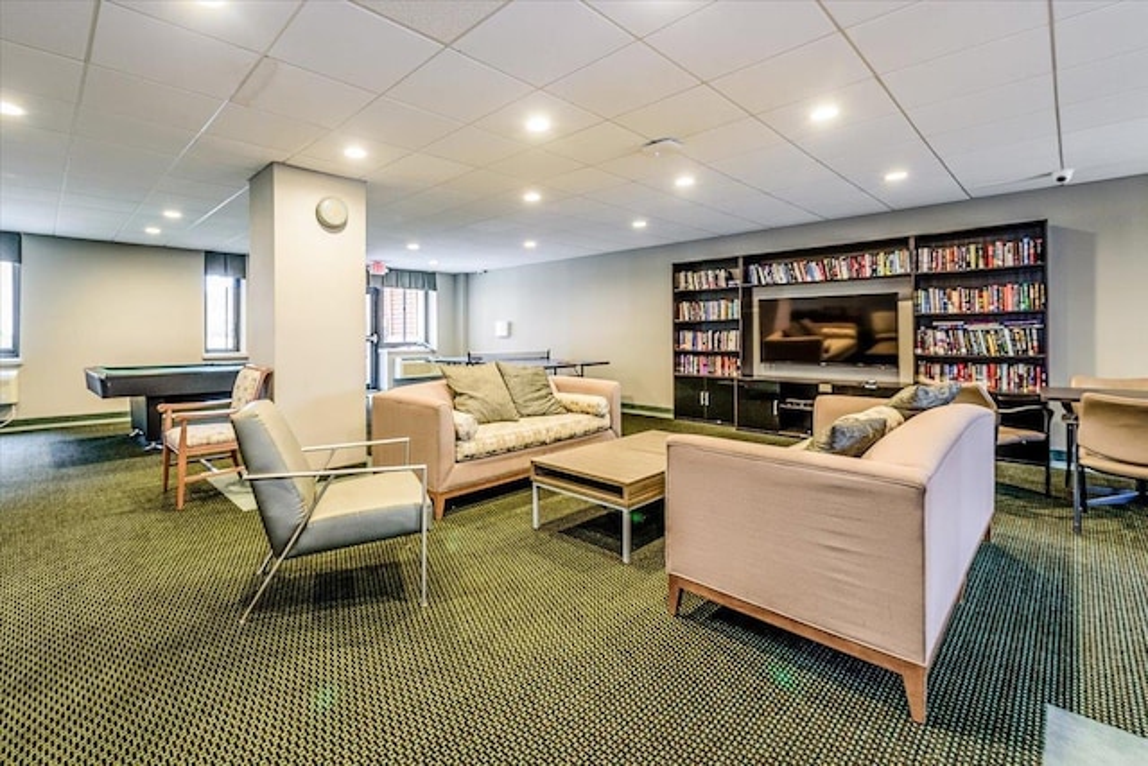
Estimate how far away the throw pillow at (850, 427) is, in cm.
197.8
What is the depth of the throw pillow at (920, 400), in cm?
262.1
